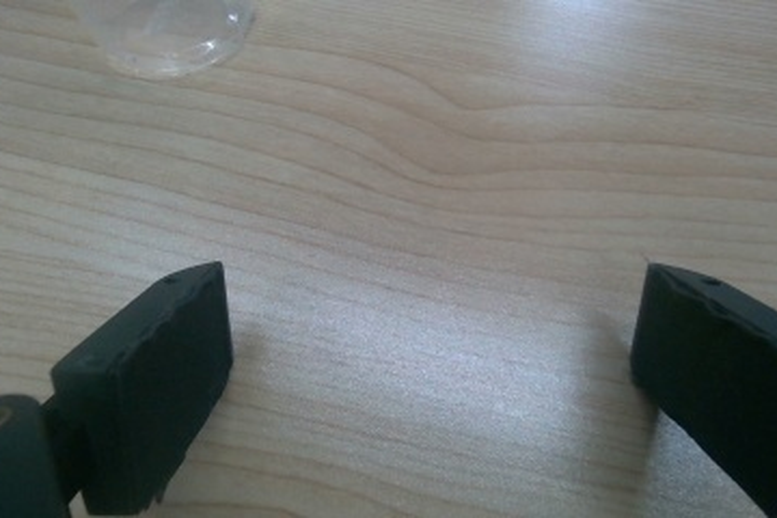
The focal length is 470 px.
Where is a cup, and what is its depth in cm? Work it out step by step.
Pixel: (162, 37)
Endpoints: (96, 38), (242, 38)
Apparent span = 242 - 96 = 146 px
Actual span: about 4.7 cm
Distance = focal length * actual span / apparent span = 470 * 4.7 / 146 = 15.1 cm
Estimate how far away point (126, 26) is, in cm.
15.2
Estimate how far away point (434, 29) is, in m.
0.151
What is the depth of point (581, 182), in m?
0.123
